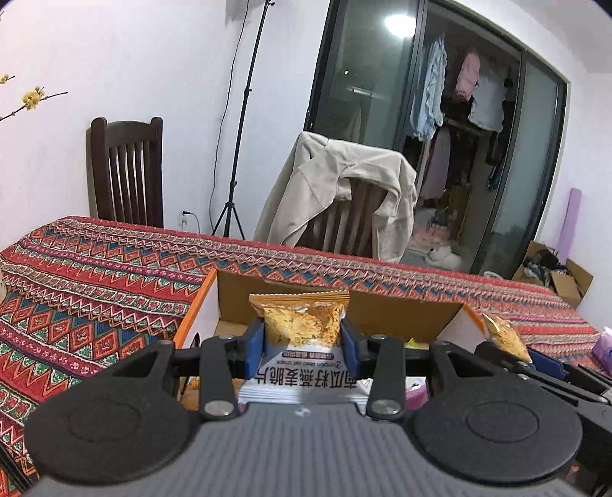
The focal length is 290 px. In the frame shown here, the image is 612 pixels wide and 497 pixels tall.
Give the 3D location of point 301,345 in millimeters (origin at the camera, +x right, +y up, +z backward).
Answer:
(0, -43, -130)

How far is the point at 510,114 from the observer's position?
210.6 cm

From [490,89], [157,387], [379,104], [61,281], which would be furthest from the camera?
[490,89]

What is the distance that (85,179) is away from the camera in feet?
1.854

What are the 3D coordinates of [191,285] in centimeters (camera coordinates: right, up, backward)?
(-15.9, -4.5, -38.7)

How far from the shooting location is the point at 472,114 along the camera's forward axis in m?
2.279

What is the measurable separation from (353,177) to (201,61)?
899 millimetres

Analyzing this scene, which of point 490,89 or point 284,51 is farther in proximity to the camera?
point 490,89

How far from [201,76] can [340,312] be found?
1392 millimetres

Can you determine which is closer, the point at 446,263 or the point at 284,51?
the point at 284,51

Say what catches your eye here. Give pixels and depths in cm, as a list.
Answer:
- open cardboard box (386, 310): 33.7 cm
- patterned tabletop (95, 275): 34.8 cm
- snack packet (301, 344): 13.1 cm
- beige jacket (337, 190): 106.3 cm

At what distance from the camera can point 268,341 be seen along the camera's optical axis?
13.3cm

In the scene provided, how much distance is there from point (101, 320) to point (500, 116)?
341.3 centimetres

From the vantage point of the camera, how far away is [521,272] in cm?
206.1

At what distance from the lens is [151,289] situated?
355 mm

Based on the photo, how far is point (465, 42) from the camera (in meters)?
1.769

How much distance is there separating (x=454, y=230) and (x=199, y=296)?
13.006ft

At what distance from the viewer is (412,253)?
2.856 m
